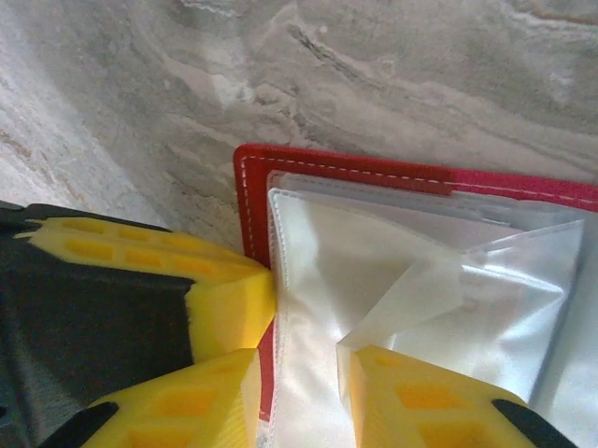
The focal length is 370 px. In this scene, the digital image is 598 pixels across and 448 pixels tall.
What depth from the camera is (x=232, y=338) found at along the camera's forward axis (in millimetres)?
91

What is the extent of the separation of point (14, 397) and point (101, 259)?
0.03 m

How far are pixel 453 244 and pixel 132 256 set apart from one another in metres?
0.07

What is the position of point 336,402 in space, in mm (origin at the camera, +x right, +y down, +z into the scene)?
(12, 57, 117)

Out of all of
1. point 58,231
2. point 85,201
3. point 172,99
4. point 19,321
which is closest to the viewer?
point 19,321

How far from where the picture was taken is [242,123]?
0.10 meters

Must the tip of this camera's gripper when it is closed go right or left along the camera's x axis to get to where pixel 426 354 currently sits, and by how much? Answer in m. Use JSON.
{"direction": "right", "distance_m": 0.032}

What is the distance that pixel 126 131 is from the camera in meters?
0.13

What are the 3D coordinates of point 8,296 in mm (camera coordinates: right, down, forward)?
(-50, 12, 62)

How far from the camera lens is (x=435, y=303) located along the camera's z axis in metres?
0.09

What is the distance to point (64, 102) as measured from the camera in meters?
0.14

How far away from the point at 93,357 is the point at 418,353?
0.248 ft

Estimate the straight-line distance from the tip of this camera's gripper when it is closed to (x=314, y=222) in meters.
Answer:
0.04

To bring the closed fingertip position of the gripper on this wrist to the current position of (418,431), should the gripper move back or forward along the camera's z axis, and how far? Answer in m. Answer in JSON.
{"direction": "back", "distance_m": 0.037}

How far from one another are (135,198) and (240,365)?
8.7 cm

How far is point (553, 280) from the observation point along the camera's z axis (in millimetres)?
73

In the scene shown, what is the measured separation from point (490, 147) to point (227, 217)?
77mm

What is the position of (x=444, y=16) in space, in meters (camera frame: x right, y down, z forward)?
(0.027, -0.040, 0.069)

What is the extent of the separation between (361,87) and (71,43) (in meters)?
0.10

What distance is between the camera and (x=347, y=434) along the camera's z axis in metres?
0.12

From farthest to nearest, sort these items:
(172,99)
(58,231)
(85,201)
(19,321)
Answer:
(85,201)
(172,99)
(58,231)
(19,321)

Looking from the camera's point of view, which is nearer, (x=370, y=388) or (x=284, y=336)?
(x=370, y=388)

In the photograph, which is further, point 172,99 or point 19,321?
point 172,99

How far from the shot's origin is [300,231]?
98mm

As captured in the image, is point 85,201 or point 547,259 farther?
point 85,201

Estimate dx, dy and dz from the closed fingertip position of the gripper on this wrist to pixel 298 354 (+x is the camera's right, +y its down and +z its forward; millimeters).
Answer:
(-2, 6, 22)

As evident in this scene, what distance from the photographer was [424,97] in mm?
76
